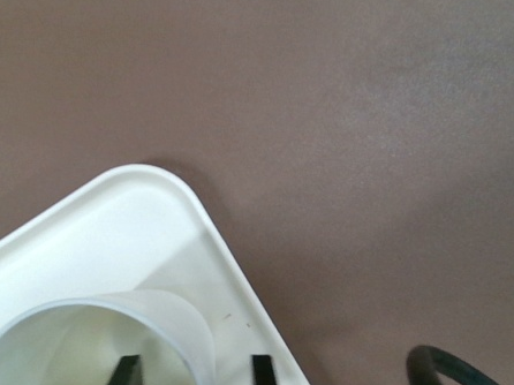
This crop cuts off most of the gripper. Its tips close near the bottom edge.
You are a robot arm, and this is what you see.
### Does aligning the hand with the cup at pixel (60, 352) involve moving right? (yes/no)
no

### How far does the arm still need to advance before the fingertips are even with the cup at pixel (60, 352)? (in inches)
0.8 in

